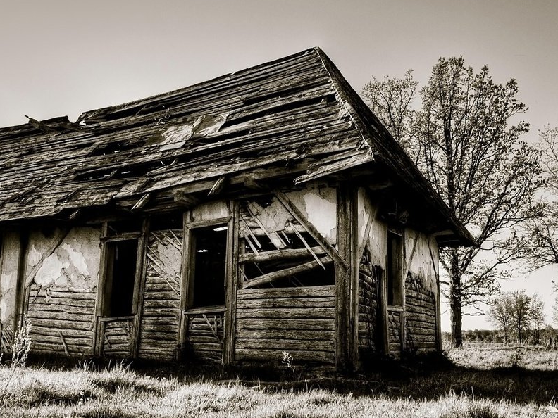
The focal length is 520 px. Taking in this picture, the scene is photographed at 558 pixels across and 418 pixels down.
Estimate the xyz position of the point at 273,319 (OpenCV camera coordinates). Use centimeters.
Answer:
(-9, 187, 871)

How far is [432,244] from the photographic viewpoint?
13.5m

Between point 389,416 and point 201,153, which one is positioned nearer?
point 389,416

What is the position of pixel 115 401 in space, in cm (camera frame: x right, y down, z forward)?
(-168, 198, 514)

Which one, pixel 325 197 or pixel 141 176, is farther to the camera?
pixel 141 176

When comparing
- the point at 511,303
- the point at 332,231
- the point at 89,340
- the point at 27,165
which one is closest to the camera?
the point at 332,231

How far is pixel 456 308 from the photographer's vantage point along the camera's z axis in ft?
59.9

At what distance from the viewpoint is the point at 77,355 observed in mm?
10303

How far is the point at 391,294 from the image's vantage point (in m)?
11.0

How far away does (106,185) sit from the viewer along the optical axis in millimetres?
10921

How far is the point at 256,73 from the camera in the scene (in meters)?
13.6

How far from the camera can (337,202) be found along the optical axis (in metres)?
8.77

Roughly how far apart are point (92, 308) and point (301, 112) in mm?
5812

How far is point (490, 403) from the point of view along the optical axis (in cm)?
589

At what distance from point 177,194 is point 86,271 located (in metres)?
2.82

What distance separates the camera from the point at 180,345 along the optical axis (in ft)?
30.7

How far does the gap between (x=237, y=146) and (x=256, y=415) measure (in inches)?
254

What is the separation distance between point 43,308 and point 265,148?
19.6ft

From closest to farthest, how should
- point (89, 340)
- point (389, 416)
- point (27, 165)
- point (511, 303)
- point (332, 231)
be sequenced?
point (389, 416) < point (332, 231) < point (89, 340) < point (27, 165) < point (511, 303)

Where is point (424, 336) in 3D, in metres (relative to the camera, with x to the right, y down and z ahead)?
(3.31, 2.92, 11.99)

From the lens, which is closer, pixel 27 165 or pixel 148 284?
pixel 148 284

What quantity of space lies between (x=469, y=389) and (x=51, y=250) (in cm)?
867

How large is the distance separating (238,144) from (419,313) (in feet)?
18.3
